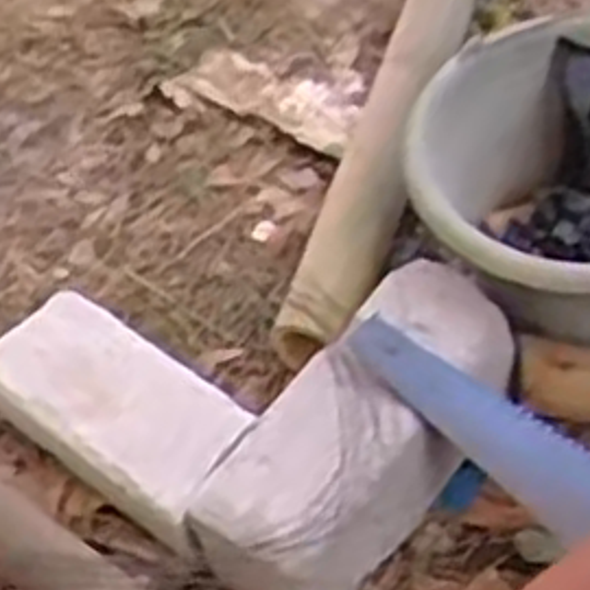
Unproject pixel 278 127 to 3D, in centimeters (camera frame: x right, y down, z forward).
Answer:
(-1.4, -14.8, 122.5)

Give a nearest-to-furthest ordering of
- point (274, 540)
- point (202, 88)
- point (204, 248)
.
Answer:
point (274, 540) → point (204, 248) → point (202, 88)

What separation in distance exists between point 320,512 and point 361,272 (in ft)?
0.64

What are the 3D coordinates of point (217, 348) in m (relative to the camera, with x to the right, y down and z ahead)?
(-0.062, 0.043, 1.075)

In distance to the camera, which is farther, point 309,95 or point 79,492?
point 309,95

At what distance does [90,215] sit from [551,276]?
43.3cm

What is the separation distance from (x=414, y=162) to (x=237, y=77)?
1.072 feet

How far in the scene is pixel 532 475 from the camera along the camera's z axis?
91.5 centimetres

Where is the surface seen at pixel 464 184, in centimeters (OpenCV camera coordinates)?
(14.4, -9.3, 115.1)

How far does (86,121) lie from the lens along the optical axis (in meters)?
1.25

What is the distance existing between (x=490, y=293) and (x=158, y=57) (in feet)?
1.55

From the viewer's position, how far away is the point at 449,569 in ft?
3.14

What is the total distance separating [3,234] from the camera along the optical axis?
1151 mm

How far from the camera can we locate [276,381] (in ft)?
3.39

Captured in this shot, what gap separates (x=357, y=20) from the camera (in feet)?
4.39

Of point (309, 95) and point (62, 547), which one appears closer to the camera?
point (62, 547)

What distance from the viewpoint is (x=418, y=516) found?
0.94m

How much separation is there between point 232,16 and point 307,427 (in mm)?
549

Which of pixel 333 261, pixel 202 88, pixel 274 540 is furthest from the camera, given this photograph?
pixel 202 88

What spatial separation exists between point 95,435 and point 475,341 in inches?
11.01

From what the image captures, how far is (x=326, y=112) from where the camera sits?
121.9 cm

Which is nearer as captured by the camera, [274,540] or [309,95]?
[274,540]

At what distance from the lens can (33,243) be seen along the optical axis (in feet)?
3.78
